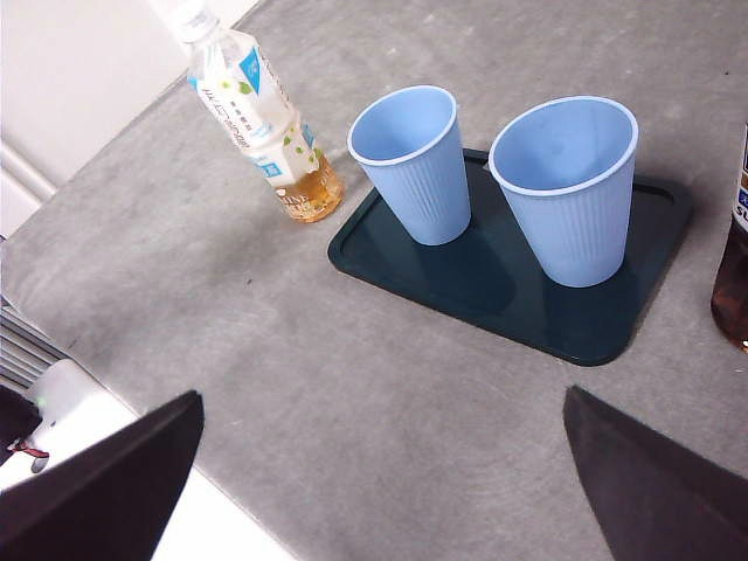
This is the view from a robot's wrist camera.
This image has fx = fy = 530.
### If the gripper must move toward the cap at (193,20), should it shift right or left in the camera image?
A. left
B. right
A

### In a list sorted by decreasing x-coordinate, would an object exactly at the image centre come after or before the cap at (193,20)?
A. before
B. after
A

### If I crop the image to keep only what lies right of the gripper, will the bottle at (231,76) still be in the crop?
A. yes
B. no
B

### If the gripper sweeps from the far right of the camera view to the far left, does it pass the bottle at (231,76) after or before passing its current position?
A. after
B. before
A

